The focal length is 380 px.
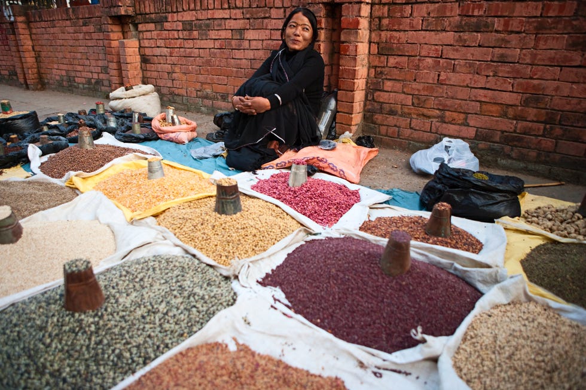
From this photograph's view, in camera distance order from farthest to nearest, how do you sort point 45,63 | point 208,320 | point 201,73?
1. point 45,63
2. point 201,73
3. point 208,320

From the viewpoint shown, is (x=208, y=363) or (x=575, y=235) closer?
(x=208, y=363)

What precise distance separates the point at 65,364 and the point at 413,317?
142 centimetres

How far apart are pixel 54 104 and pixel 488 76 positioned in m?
7.22

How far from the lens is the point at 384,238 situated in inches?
93.5

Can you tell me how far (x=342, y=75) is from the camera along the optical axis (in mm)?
4039

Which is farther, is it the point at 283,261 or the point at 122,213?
the point at 122,213

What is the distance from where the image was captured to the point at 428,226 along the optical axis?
2.39m

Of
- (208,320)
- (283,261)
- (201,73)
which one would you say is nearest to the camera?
(208,320)

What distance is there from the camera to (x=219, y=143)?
4.19 metres

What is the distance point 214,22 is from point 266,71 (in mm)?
1713

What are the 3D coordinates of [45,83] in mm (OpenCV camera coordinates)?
(-5609, -2523, 8578)

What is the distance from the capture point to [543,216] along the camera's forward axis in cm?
262

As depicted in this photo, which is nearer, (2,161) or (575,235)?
(575,235)

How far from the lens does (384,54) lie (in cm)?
401

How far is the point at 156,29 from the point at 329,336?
590 centimetres

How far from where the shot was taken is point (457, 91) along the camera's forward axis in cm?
366

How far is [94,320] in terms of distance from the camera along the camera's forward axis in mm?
1532

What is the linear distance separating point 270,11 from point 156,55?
2501mm

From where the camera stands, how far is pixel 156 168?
299 cm

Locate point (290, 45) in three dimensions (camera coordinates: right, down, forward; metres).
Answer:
(-0.02, -1.50, 3.79)

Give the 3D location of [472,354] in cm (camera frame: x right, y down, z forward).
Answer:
(73, 65, 153)

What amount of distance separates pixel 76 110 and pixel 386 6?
5.42 metres
